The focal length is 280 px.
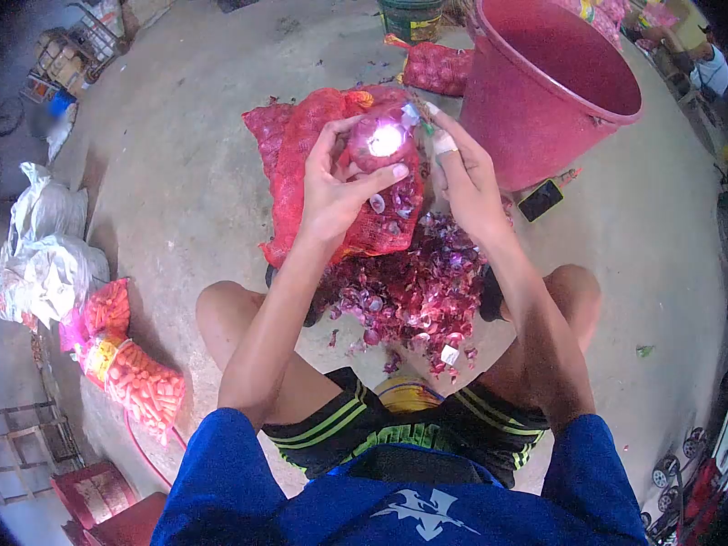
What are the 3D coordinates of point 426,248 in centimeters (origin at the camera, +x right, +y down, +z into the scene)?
(18.1, -7.2, 80.1)

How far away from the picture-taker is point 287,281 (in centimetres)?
29.3

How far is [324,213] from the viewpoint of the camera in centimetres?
28.3

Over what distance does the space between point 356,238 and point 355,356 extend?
14.01 inches

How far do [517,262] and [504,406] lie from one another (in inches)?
9.13

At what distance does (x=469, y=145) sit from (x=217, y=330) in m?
0.385

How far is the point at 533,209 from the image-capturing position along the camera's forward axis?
766 mm

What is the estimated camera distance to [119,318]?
0.817m

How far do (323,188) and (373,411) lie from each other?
1.282 ft

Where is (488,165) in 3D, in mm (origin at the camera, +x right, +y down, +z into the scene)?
(130, -111, 258)

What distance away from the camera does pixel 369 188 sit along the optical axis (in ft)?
0.921

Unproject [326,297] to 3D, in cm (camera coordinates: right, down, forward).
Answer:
(-11.5, 7.6, 85.4)

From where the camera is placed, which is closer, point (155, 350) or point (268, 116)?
point (268, 116)

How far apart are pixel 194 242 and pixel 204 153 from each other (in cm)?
38.1

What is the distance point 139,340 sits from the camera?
36.53 inches

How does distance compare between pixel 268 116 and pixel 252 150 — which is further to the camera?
pixel 252 150

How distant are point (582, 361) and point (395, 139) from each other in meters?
0.334

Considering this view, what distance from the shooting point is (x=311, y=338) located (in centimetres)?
85.3

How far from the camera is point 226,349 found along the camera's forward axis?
34.8 cm

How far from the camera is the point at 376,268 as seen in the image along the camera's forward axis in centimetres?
79.0
